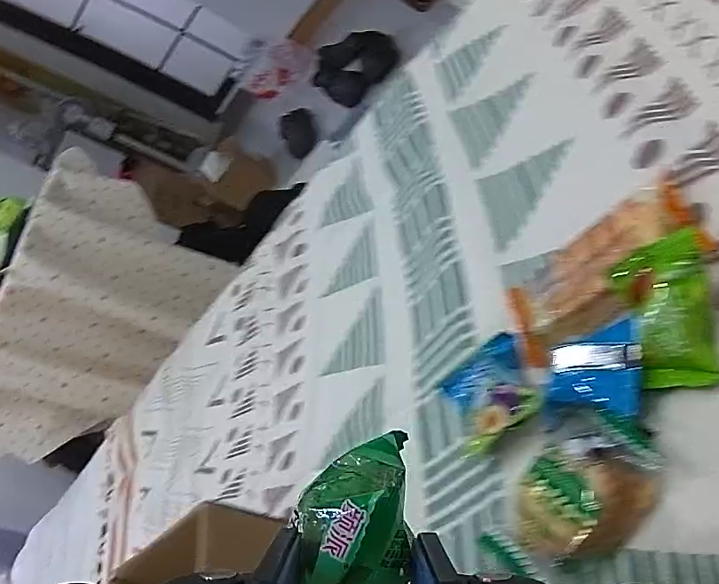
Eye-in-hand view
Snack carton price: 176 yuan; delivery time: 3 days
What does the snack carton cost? 176 yuan
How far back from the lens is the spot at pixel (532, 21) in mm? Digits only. 429
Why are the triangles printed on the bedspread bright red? The triangles on the cloth aren't bright red; they are a greyish green with stripes.
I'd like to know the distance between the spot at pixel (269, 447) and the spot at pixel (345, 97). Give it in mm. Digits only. 1534
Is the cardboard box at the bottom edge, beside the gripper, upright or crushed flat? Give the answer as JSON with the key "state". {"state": "upright"}
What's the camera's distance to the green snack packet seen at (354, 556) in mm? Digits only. 121
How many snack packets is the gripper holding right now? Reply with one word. One
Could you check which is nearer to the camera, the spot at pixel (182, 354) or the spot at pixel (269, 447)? spot at pixel (269, 447)
